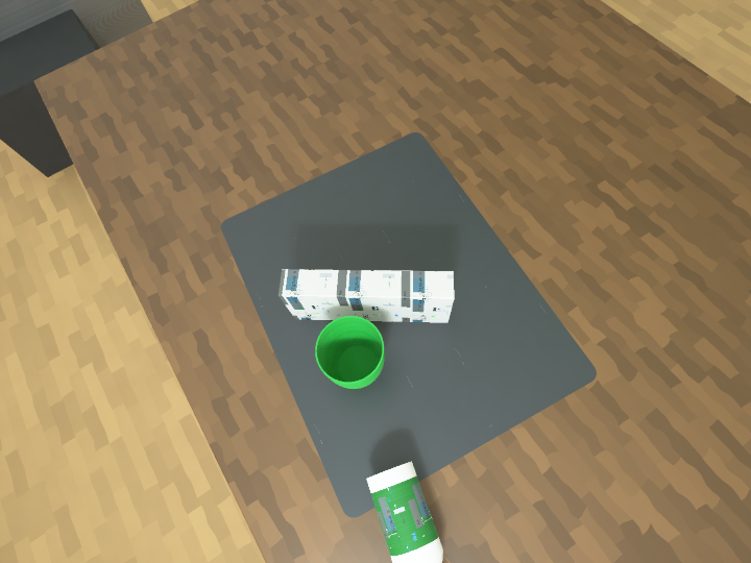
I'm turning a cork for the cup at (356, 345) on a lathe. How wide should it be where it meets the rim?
About 71 millimetres.

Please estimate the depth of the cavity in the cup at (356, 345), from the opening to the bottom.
About 80 millimetres.

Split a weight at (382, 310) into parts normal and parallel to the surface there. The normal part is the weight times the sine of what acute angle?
About 0 deg.

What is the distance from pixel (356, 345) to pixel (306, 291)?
About 106 millimetres.

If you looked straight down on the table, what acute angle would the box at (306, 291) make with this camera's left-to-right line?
About 3 deg.

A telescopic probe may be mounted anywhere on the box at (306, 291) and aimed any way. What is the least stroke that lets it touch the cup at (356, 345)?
About 21 millimetres.

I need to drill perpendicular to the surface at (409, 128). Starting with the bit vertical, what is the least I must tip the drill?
About 1 deg.

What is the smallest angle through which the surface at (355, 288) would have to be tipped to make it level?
About 0 deg.

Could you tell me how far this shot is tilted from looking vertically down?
About 24 deg.

